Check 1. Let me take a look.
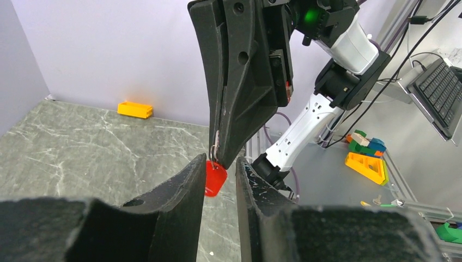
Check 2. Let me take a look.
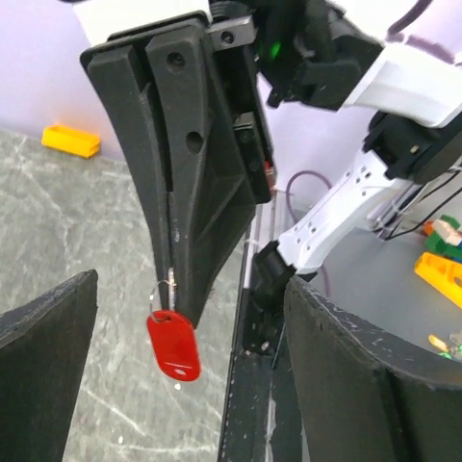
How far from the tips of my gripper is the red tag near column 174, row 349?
around 6 cm
